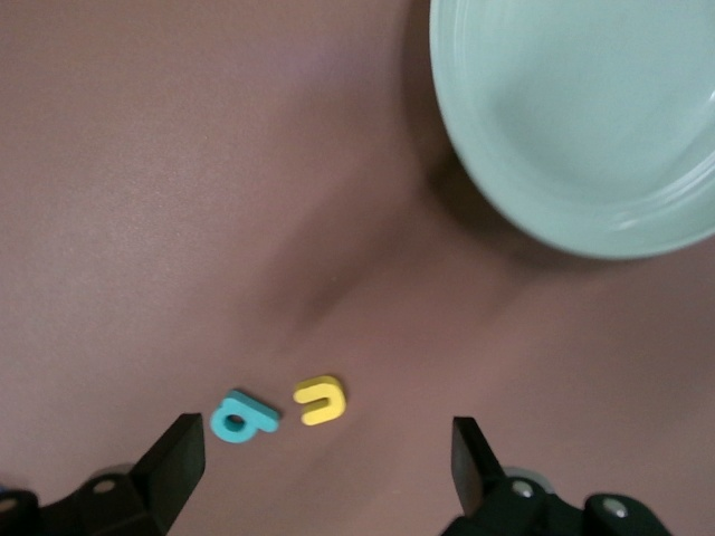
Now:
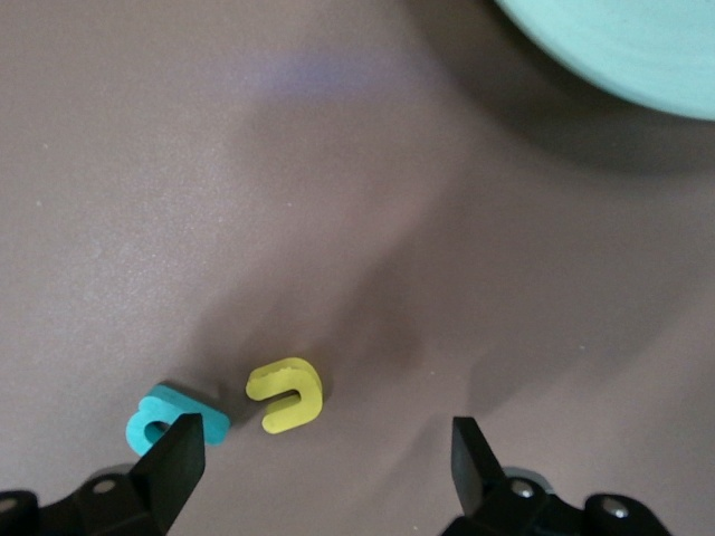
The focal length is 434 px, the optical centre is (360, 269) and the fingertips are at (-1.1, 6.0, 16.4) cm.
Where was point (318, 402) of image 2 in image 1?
[343, 406]
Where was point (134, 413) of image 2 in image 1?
[217, 409]
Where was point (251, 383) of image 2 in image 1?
[297, 392]
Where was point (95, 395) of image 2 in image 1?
[182, 395]
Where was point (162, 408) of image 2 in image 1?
[237, 405]
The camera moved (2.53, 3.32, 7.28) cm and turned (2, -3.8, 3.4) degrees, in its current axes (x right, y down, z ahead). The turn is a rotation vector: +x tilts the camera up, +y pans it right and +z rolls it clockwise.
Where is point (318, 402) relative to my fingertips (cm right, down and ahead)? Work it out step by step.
In image 1: (343, 406)
Lens distortion: small
With the camera's turn undone = (343, 406) rotated by (-2, 3.8, -3.4) degrees = (380, 423)
Parallax in x = 380 − 318 = 62 px
Pixels from centre = 380 − 360 = 20 px
Depth = (focal length × move right − pixels from centre × move ahead) / parallax = (434 × 2.53 − 20 × 7.28) / 62 = (1098.02 − 145.6) / 62 = 952.42 / 62 = 15.4 cm
Right of the camera = (x − centre x) × depth / focal length = (318 − 360) × 15.4 / 434 = -1.5 cm
Down from the camera = (y − centre y) × depth / focal length = (402 − 269) × 15.4 / 434 = 4.7 cm
Offset = (right, down, depth) − fingertips = (-1.5, 4.7, 15.4) − (-1.1, 6.0, 16.4) = (-0.4, -1.3, -1.0) cm
Between the fingers? maybe
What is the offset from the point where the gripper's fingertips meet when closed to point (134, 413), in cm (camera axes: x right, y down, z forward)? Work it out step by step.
In image 1: (217, 409)
Lens distortion: small
With the camera's turn undone = (217, 409) rotated by (-2, 3.8, -3.4) degrees = (256, 430)
Parallax in x = 256 − 134 = 122 px
Pixels from centre = 256 − 360 = -104 px
Depth = (focal length × move right − pixels from centre × move ahead) / parallax = (434 × 2.53 − (-104) × 7.28) / 122 = (1098.02 − (-757.12)) / 122 = 1855.14 / 122 = 15.2 cm
Right of the camera = (x − centre x) × depth / focal length = (134 − 360) × 15.2 / 434 = -7.9 cm
Down from the camera = (y − centre y) × depth / focal length = (413 − 269) × 15.2 / 434 = 5.0 cm
Offset = (right, down, depth) − fingertips = (-7.9, 5.0, 15.2) − (-1.1, 6.0, 16.4) = (-6.8, -1.0, -1.2) cm
Between the fingers? no
